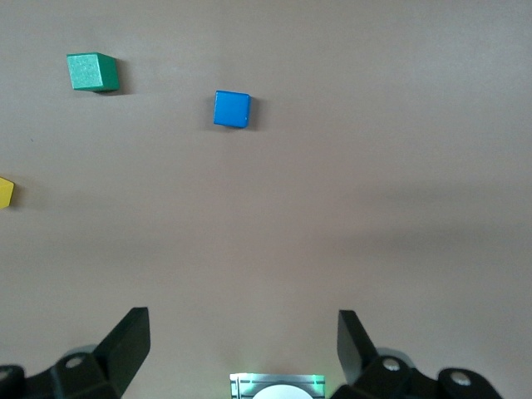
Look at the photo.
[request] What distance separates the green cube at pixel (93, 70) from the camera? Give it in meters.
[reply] 0.477
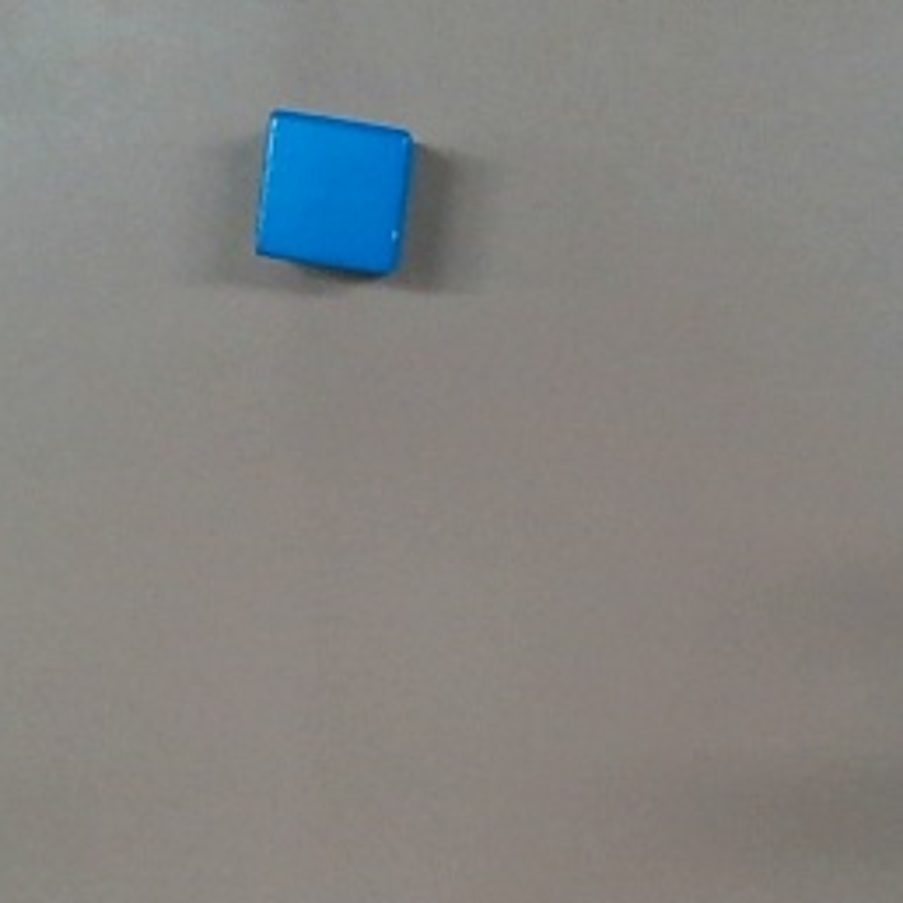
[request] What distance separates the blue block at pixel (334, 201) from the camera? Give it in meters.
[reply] 0.481
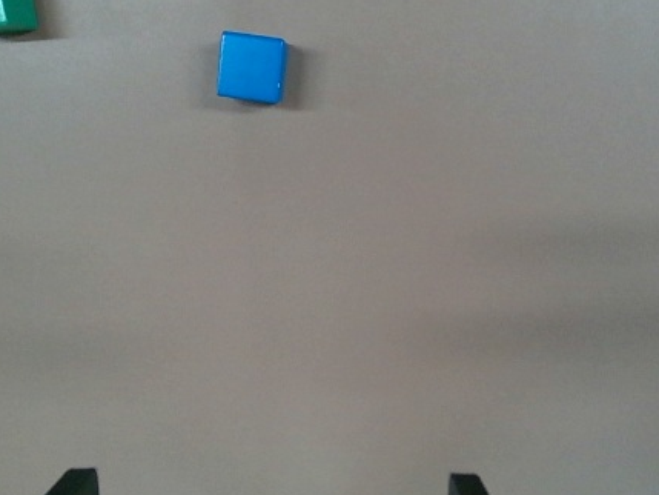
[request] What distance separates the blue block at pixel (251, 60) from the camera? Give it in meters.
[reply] 0.473
